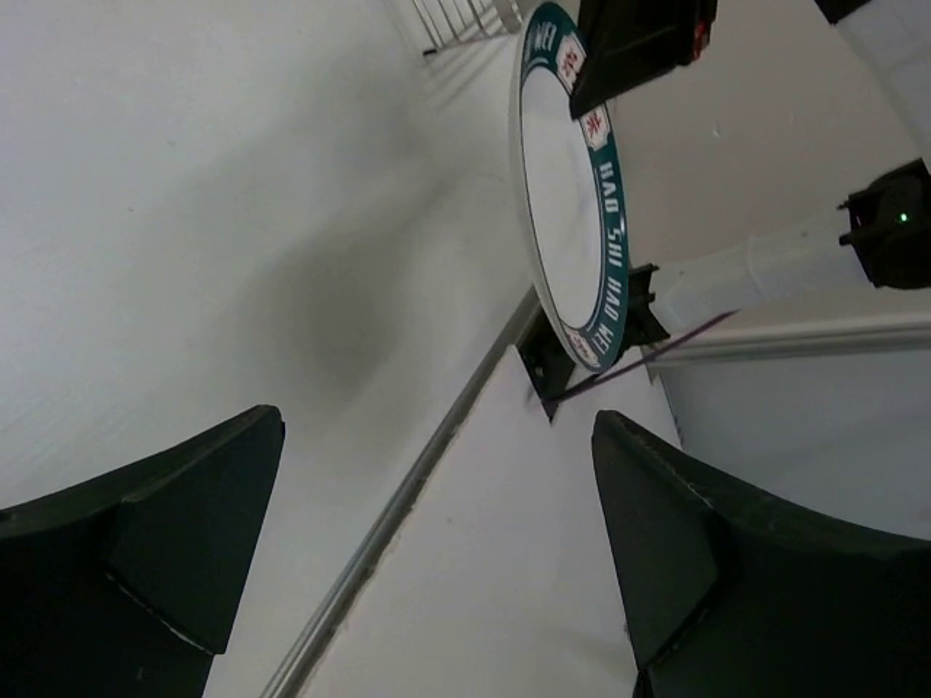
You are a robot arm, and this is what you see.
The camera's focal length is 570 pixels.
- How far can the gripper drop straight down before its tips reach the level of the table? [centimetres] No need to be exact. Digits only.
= 23
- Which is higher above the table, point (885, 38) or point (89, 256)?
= point (885, 38)
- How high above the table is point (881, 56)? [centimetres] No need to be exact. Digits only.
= 35
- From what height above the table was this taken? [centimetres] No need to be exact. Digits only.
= 33
